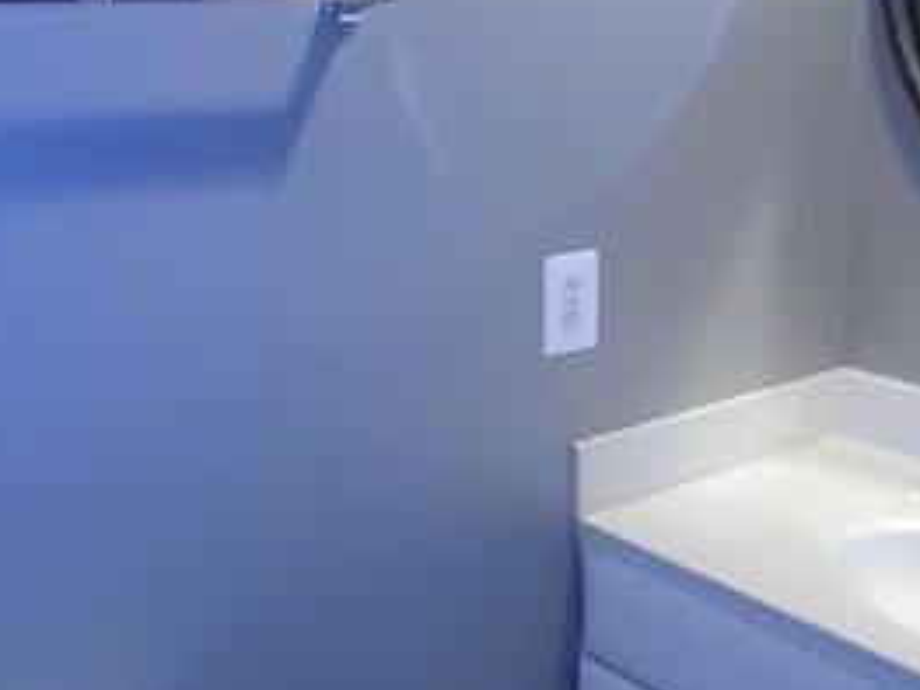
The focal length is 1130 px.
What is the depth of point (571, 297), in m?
1.432
